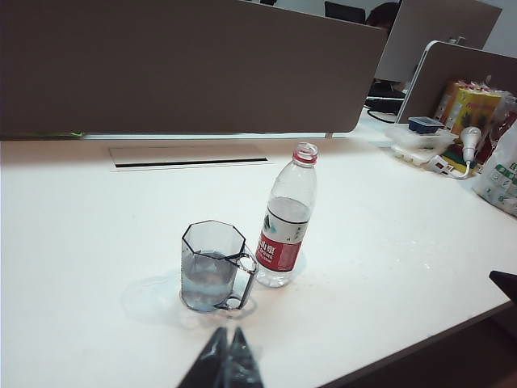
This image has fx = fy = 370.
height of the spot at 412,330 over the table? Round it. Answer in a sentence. The spot at 412,330 is 0 cm above the table.
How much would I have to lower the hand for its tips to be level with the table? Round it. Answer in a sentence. To bring its tips level with the table, the hand must descend 32 cm.
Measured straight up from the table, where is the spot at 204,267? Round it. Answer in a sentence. Measured up from the table, the spot at 204,267 is at 8 cm.
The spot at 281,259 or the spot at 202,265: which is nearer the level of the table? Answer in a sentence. The one that's lower is the spot at 281,259.
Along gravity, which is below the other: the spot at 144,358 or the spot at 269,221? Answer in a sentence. Of the spot at 144,358 and the spot at 269,221, the spot at 144,358 is lower.
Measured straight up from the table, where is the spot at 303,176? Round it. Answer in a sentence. Measured up from the table, the spot at 303,176 is at 19 cm.
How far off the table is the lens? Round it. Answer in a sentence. The camera is 40 cm above the table.
